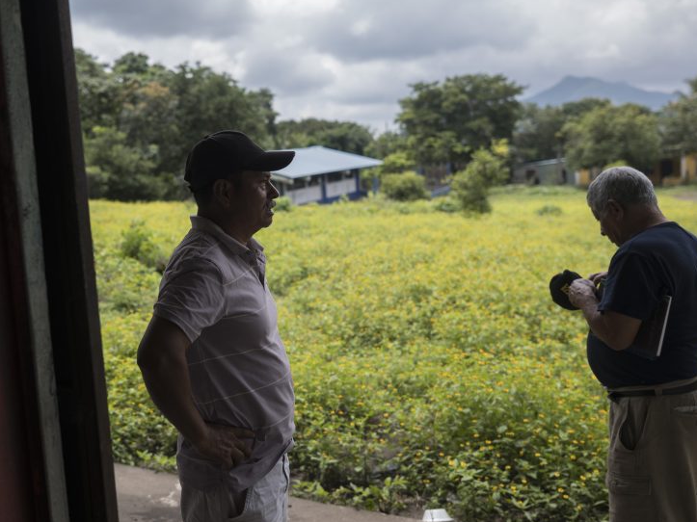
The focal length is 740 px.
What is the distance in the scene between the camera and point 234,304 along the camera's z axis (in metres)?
1.89

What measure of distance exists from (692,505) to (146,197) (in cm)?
1822

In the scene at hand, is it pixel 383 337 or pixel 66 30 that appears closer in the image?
pixel 66 30

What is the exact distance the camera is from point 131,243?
11229mm

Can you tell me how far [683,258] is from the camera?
2435 millimetres

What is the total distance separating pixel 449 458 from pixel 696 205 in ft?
39.0

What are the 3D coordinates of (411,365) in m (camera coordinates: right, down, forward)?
(0.51, 0.86, 6.10)

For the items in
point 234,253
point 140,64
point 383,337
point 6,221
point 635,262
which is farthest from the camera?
point 140,64

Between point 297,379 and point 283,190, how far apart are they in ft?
39.8

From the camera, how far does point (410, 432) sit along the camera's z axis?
16.1ft

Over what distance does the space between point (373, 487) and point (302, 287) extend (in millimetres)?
5186

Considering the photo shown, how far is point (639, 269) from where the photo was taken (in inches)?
95.0

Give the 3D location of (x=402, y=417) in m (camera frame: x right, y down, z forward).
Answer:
(0.37, 1.08, 5.10)

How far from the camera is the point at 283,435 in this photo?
1.98m

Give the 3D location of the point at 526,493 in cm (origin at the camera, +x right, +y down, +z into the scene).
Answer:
(98, 129, 414)

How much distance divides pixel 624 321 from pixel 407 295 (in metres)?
6.07

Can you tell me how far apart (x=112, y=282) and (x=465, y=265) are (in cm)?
468

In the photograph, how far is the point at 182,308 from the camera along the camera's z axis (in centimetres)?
176

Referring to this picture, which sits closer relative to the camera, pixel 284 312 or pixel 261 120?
pixel 284 312

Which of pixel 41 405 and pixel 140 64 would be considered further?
pixel 140 64

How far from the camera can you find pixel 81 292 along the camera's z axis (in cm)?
154

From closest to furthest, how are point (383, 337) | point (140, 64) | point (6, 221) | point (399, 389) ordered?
point (6, 221), point (399, 389), point (383, 337), point (140, 64)

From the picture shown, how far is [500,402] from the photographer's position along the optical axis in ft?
16.1
